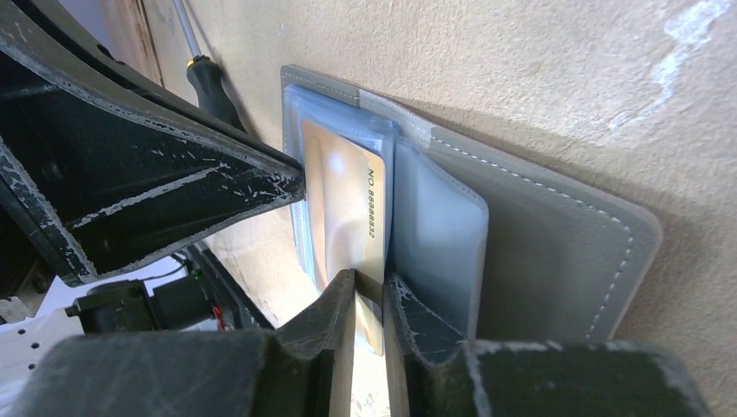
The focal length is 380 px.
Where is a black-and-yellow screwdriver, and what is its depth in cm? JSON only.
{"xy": [203, 69], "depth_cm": 22.9}
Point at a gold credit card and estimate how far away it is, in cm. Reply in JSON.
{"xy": [344, 169], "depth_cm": 13.2}
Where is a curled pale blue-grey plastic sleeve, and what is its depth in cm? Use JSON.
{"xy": [354, 123], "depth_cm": 12.5}
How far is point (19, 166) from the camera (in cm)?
10.3
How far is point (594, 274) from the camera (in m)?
0.09
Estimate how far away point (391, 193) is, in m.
0.12
